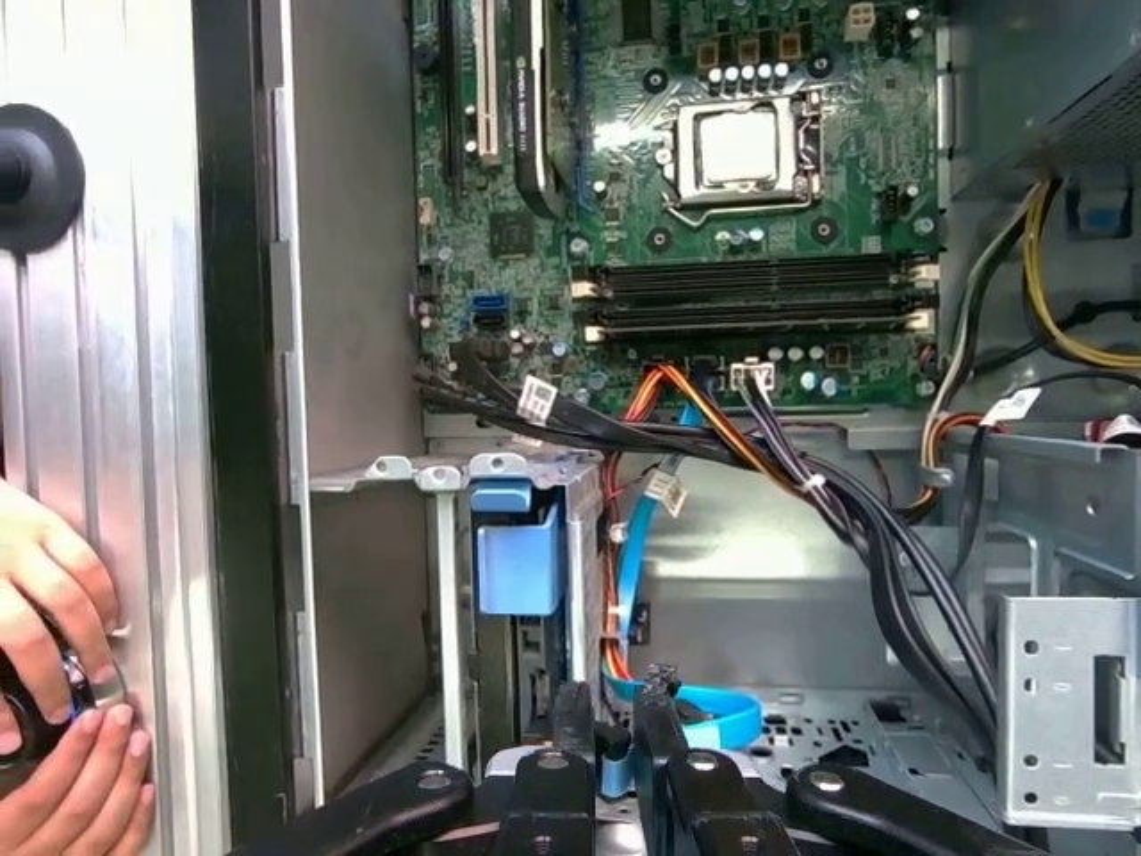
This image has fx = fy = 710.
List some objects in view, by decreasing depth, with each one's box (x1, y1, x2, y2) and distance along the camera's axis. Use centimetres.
green motherboard: [414, 0, 941, 412]; 33.7 cm
metal drive bracket: [950, 430, 1141, 596]; 21.0 cm
metal drive bracket: [310, 449, 603, 769]; 21.0 cm
blue plastic latch: [476, 501, 565, 617]; 20.7 cm
blue plastic latch: [471, 480, 533, 514]; 20.4 cm
metal drive bracket: [998, 597, 1141, 831]; 18.0 cm

